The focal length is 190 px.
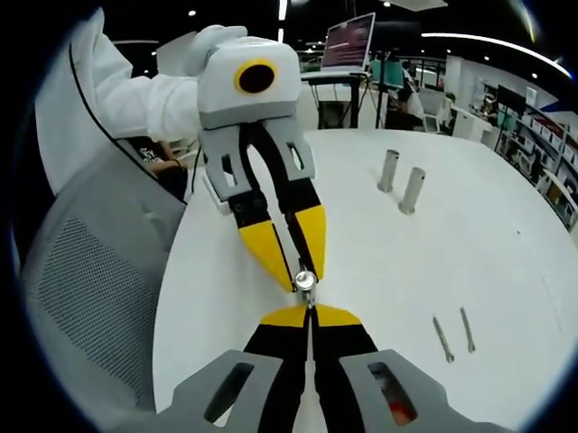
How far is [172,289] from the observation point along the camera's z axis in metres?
0.172

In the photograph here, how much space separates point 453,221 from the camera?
22.3 cm

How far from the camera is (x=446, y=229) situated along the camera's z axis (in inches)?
8.39

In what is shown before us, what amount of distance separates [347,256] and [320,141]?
33.5cm

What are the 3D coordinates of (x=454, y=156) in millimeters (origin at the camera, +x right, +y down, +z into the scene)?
(448, -190, 402)

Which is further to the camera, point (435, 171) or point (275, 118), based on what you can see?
point (435, 171)

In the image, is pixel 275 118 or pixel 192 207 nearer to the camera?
pixel 275 118

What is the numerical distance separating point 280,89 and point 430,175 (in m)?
0.347

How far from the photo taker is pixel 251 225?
0.372 ft

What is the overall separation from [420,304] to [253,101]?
22.2 centimetres

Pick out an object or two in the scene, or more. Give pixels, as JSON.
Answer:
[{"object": "thin steel cotter pin", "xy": [310, 301]}]

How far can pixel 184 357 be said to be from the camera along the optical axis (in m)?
0.119

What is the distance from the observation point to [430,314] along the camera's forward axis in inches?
5.44

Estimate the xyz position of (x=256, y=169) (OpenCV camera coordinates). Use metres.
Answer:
(-0.082, -0.100, 0.349)

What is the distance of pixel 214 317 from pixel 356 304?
0.132m

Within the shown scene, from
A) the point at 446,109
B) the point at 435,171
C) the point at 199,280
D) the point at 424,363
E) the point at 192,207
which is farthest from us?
the point at 446,109

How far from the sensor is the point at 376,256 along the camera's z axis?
19.5cm

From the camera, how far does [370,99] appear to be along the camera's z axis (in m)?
1.567
